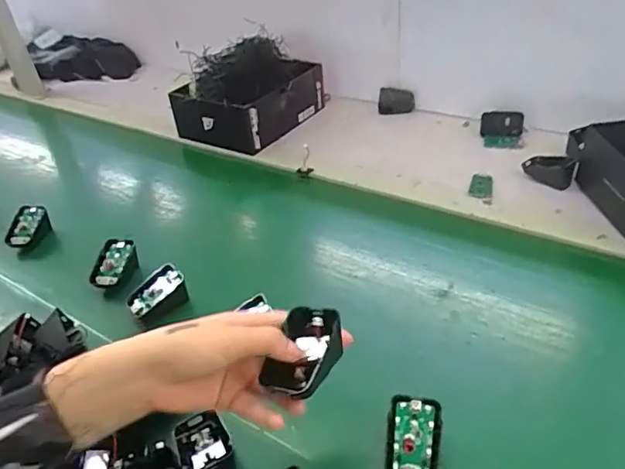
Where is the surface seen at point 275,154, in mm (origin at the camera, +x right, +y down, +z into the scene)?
(-66, -143, 925)

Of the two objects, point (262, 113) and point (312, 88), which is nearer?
point (262, 113)

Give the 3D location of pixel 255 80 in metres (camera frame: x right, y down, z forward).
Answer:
(-0.099, -0.269, 0.902)

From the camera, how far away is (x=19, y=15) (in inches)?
68.02

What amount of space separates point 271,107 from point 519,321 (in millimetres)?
565

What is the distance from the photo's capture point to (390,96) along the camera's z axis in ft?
3.181

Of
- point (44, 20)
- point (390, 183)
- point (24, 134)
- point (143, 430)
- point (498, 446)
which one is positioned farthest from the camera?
point (44, 20)

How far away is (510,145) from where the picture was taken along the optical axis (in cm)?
86.8

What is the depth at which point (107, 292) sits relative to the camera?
26.17 inches

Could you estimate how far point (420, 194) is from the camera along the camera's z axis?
78.4cm

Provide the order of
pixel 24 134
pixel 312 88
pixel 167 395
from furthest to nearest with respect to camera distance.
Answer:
1. pixel 24 134
2. pixel 312 88
3. pixel 167 395

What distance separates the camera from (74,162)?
3.957 feet

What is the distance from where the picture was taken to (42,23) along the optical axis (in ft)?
5.401

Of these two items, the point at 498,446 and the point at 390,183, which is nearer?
the point at 498,446

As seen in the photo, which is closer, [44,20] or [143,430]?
[143,430]

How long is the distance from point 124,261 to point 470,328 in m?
0.437

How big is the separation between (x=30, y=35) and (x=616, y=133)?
5.948 ft

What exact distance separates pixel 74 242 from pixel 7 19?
21.47 inches

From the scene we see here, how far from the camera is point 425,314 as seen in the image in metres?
0.578

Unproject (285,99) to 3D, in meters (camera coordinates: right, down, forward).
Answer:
(-0.049, -0.247, 0.947)

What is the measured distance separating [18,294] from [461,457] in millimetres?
559

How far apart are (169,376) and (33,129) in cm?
107.4

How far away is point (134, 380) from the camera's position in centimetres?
35.3
